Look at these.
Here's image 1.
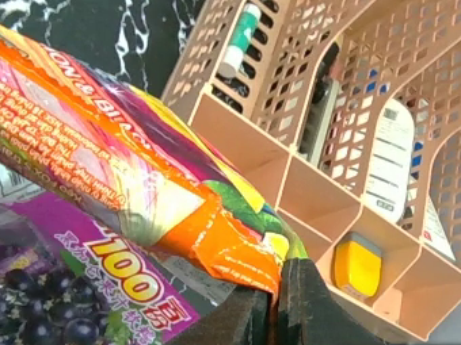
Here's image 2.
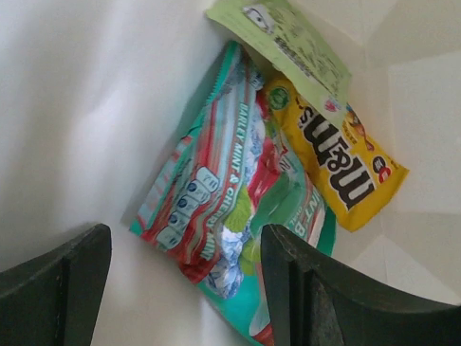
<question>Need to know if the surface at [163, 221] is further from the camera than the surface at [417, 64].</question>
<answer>no</answer>
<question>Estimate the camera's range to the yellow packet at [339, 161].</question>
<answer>That's 241 millimetres.</answer>
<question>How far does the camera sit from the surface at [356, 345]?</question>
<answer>It's 64 millimetres away.</answer>
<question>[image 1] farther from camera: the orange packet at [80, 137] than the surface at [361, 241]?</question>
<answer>no</answer>
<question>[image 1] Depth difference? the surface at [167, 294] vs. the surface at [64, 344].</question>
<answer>About 41 millimetres further away.</answer>
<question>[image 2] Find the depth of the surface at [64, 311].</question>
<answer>Close to 92 millimetres.</answer>
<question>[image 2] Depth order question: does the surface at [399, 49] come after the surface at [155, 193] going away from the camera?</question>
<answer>yes</answer>
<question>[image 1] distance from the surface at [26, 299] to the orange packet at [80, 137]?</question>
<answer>167 millimetres or so.</answer>
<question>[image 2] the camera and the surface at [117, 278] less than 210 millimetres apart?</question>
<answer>yes</answer>
